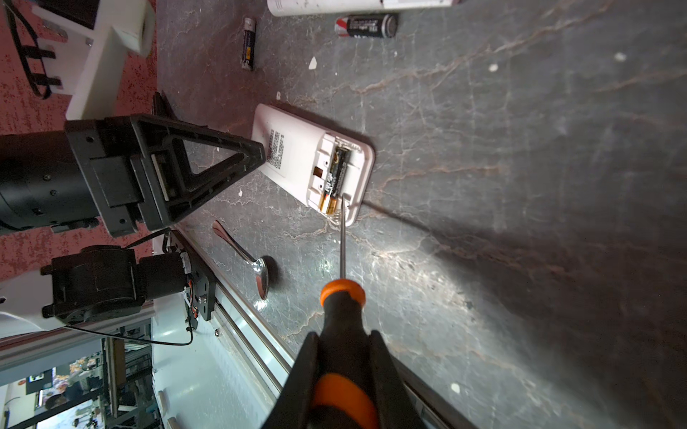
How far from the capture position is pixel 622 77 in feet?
0.270

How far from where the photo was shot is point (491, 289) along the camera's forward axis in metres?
0.113

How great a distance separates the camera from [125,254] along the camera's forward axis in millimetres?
327

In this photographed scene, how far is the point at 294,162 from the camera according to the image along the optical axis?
0.588 ft

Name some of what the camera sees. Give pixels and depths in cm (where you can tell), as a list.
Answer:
- orange-and-black screwdriver (340,308)
- batteries (335,178): 15.8 cm

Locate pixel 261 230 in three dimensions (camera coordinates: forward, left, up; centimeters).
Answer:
(25.2, 8.1, -2.1)

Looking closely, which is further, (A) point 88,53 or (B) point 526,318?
(A) point 88,53

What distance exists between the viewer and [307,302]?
0.207 metres

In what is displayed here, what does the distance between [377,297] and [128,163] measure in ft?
0.555

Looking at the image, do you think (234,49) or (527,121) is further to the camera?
(234,49)

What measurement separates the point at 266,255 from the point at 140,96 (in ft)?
1.803

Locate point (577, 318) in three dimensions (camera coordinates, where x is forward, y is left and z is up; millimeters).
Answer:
(93, -93, -40)

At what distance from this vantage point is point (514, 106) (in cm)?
10.3

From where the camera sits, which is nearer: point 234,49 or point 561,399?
point 561,399

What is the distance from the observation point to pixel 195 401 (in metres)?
0.443

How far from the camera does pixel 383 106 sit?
14.6 centimetres

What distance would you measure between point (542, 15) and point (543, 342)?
0.407ft

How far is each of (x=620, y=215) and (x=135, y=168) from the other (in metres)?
0.227
